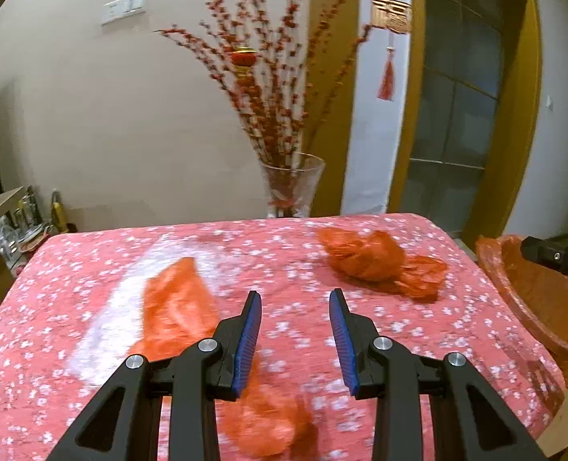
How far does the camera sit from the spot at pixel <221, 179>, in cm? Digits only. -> 82.7
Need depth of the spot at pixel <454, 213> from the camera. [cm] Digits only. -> 143.4
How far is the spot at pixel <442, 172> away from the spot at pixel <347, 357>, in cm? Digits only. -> 153.6
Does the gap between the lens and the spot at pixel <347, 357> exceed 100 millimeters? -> No.
